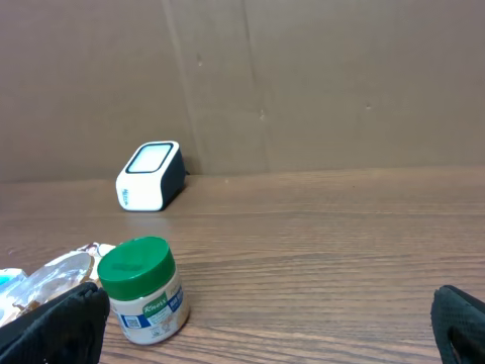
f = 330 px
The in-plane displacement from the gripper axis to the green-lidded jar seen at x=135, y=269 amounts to 0.125 m to the left and 0.121 m down.
